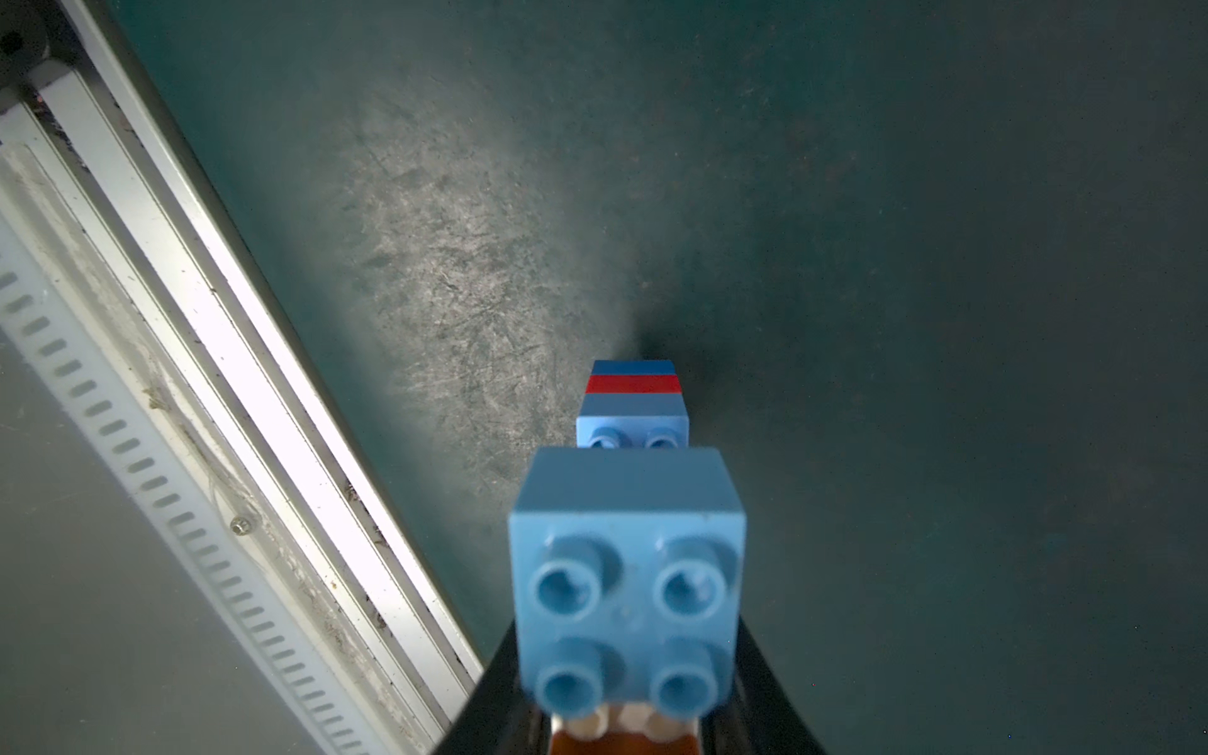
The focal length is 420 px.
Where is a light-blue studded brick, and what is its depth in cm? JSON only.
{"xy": [626, 525], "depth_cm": 5.7}
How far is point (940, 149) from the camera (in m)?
0.18
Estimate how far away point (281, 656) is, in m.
0.27
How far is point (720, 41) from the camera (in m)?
0.17
